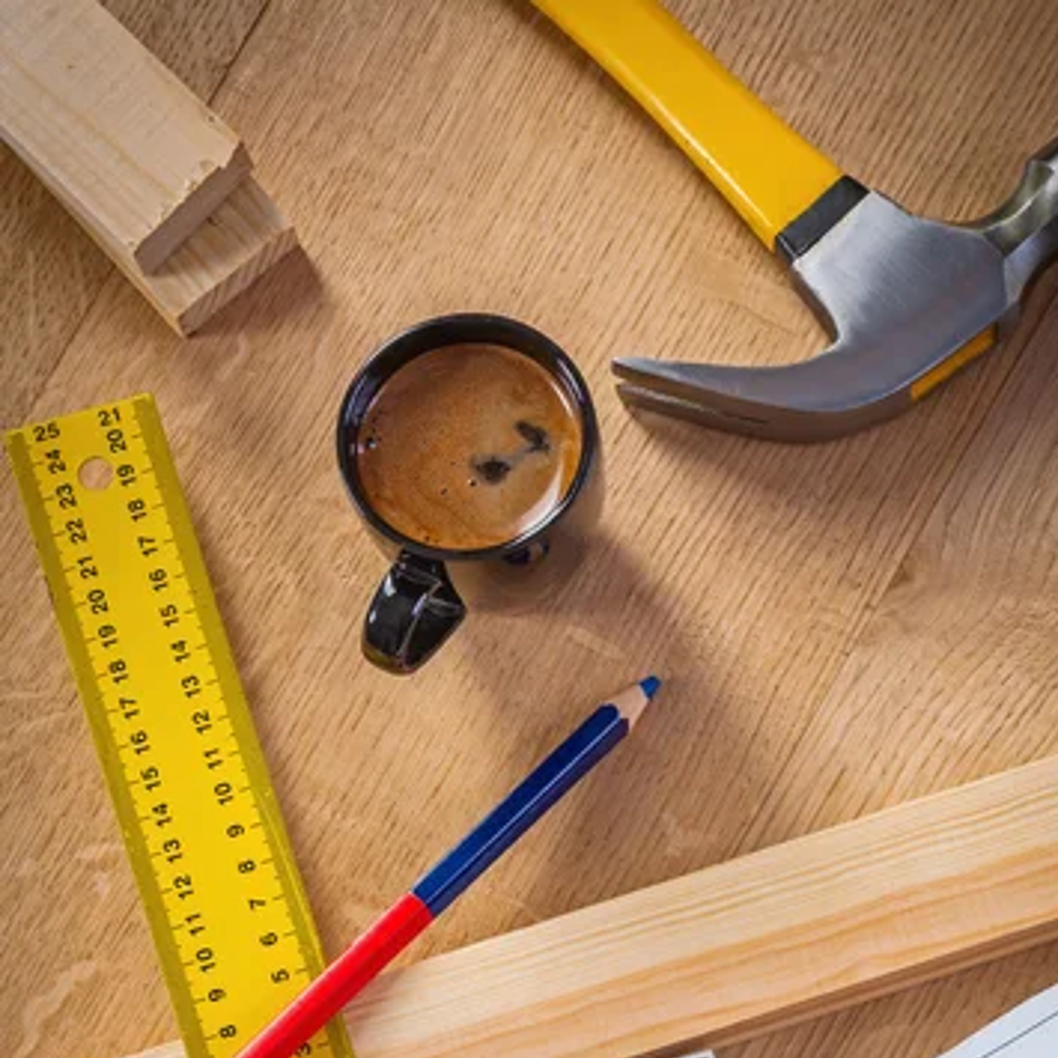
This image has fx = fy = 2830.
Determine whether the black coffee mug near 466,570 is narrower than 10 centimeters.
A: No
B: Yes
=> B
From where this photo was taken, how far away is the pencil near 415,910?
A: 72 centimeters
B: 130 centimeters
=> A
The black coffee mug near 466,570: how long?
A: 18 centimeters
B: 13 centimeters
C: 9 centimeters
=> C
